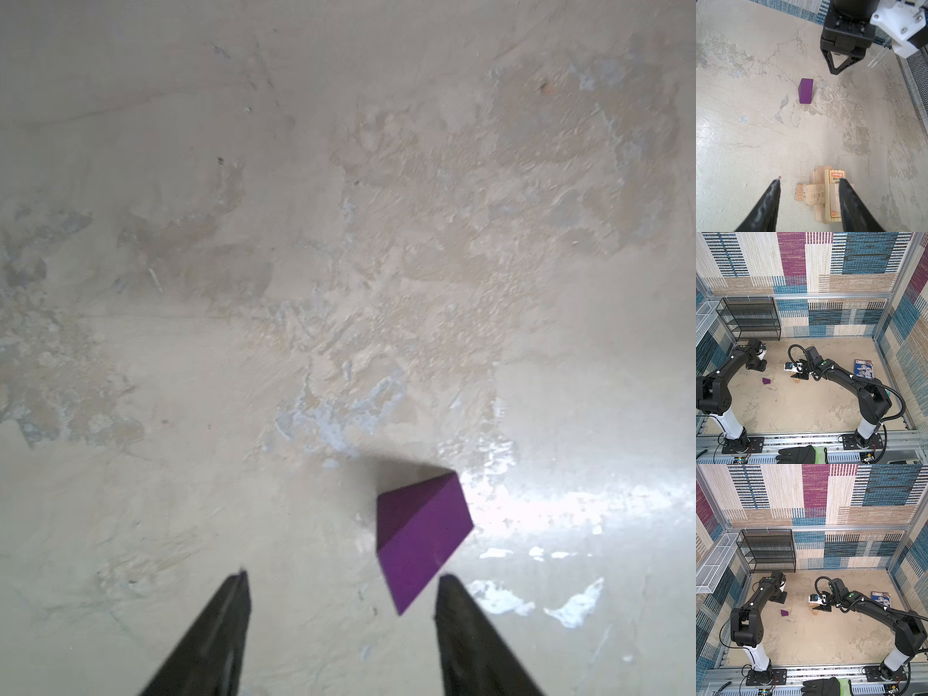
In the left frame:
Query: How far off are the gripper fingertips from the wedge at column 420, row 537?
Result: Approximately 85mm
